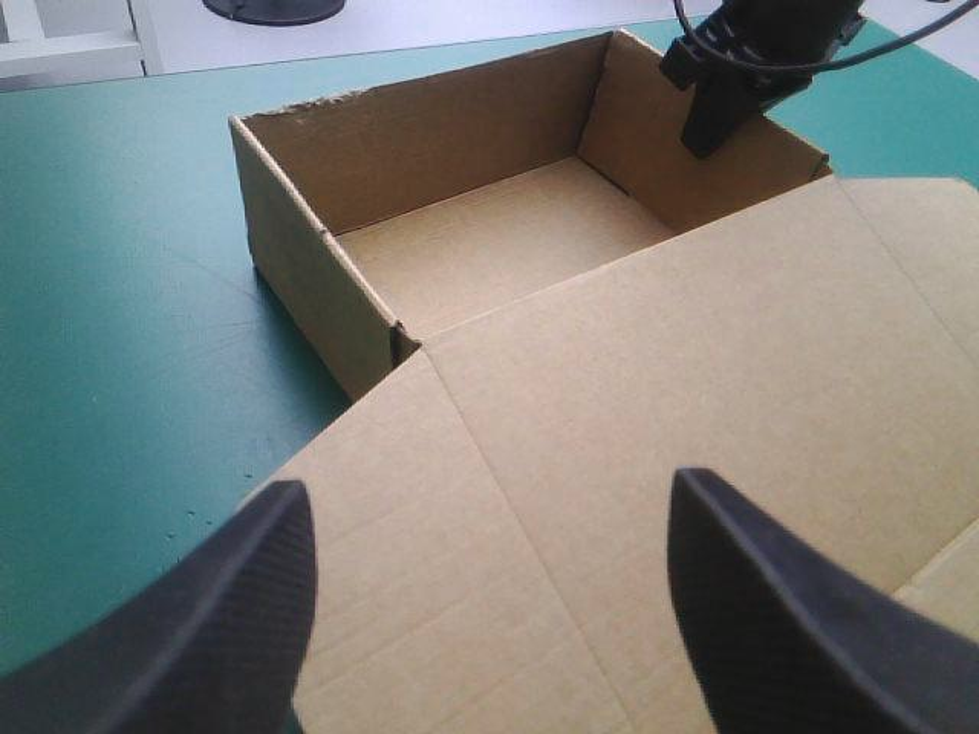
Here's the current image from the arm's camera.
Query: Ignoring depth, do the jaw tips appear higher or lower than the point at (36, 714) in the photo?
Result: higher
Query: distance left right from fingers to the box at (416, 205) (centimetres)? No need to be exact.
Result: 4 to the left
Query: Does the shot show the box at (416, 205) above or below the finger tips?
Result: above
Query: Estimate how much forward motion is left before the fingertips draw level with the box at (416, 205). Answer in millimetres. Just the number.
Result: 417
